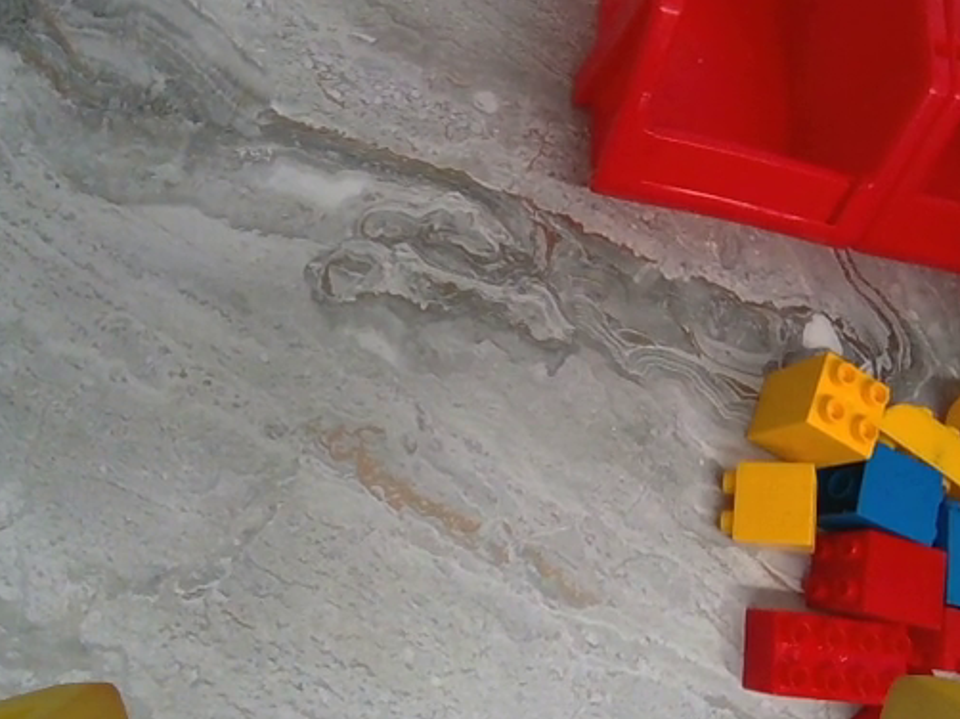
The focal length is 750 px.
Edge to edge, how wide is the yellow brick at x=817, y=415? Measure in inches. About 1.9 inches.
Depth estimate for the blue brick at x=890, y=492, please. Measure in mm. 294 millimeters or so.
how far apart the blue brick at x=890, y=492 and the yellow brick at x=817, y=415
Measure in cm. About 4.7 centimeters apart.
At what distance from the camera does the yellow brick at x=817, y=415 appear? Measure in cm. Somewhere near 28.2 centimeters.
